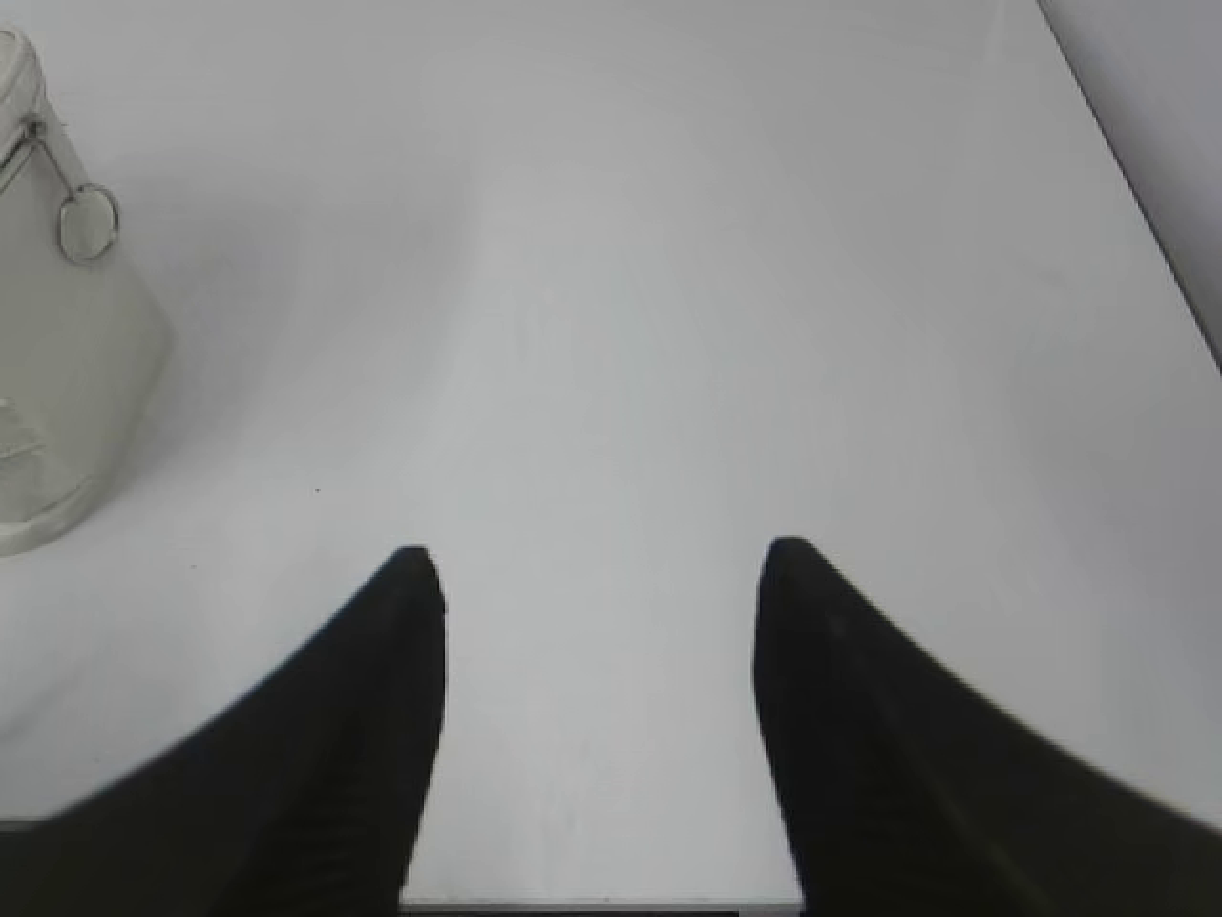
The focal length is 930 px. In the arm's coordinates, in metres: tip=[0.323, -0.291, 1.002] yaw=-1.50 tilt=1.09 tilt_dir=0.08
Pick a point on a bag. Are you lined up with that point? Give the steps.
Bag: pixel (58, 363)
Spot straight below the gripper: below the picture
Offset right in the picture ≈ -0.204 m
Offset up in the picture ≈ 0.188 m
Picture right, in the arm's axes = (cos(yaw), sin(yaw)) = (cos(-1.50), sin(-1.50)) = (0.071, -0.997)
Picture up, in the arm's axes = (-sin(yaw), cos(yaw)) = (0.997, 0.071)
Move = offset right × picture right + offset up × picture up = -0.204 × (0.071, -0.997) + 0.188 × (0.997, 0.071) = (0.173, 0.217) m
Target = tip + move = (0.323, -0.291) + (0.173, 0.217) = (0.496, -0.074) m
Distance to move = √(0.173² + 0.217²) = 0.278 m
Lined up (within 0.02 m)? 0.278 ≥ 0.02, so no
